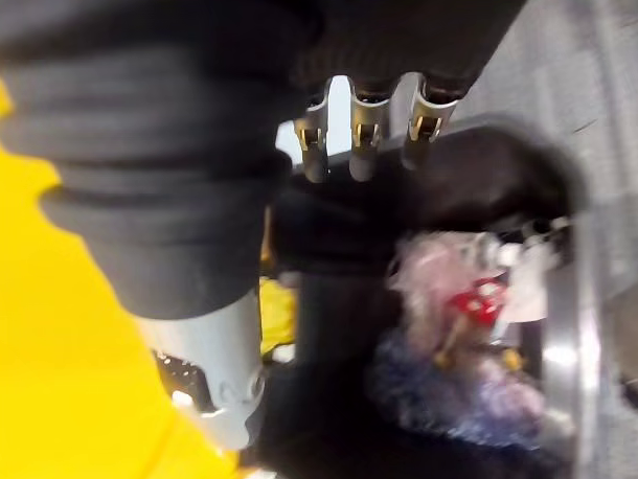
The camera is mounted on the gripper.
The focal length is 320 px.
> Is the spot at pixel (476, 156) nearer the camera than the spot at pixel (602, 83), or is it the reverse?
The spot at pixel (476, 156), I think.
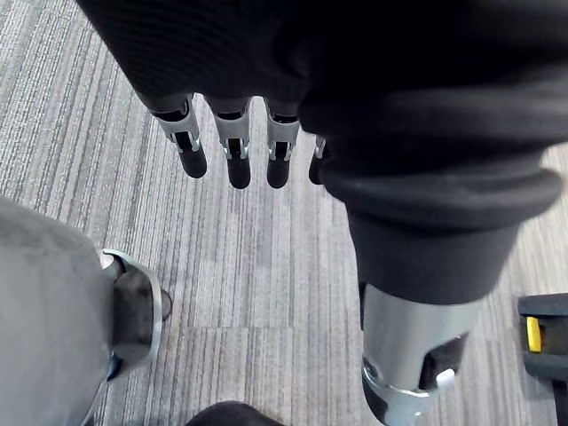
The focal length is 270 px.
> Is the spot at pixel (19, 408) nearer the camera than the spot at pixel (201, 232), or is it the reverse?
The spot at pixel (19, 408), I think.
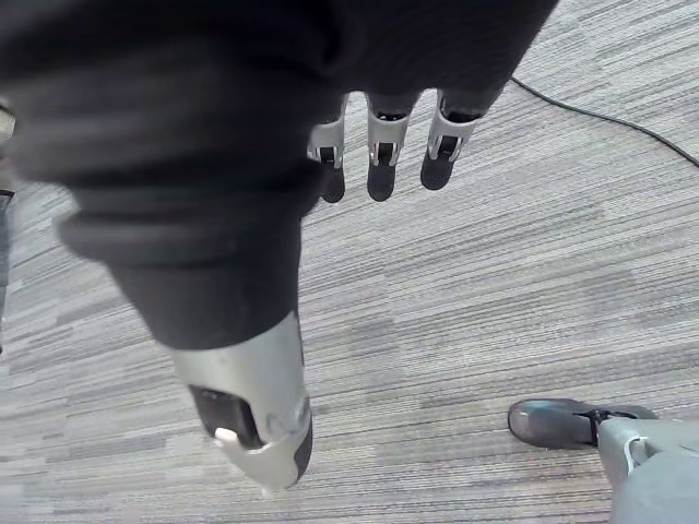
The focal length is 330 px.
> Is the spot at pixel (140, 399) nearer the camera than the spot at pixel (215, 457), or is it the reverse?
The spot at pixel (215, 457), I think.
